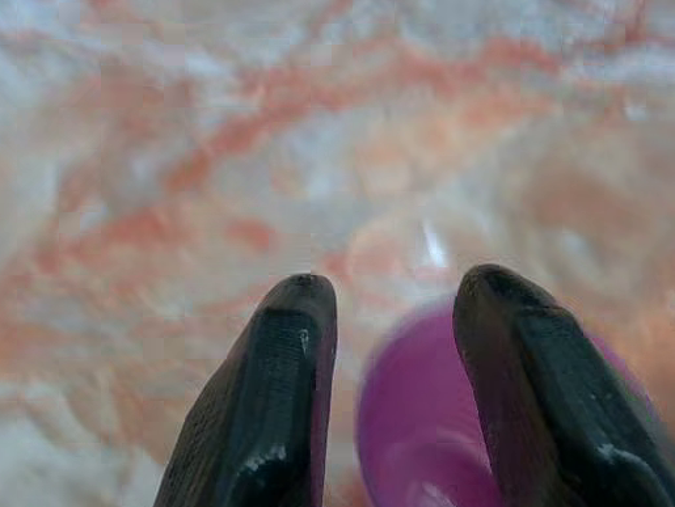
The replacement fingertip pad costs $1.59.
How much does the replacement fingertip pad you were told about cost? It costs $1.59.
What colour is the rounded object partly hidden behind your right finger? Purple or magenta
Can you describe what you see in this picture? Two dark gripper fingers reach over a blurry surface mottled in reddish-orange, white and grey, with a purple cup-like object partly behind the right finger.
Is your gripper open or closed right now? My gripper is open.
the cup at x=431, y=491 further than 0.4 metres from cam
Answer yes or no. No
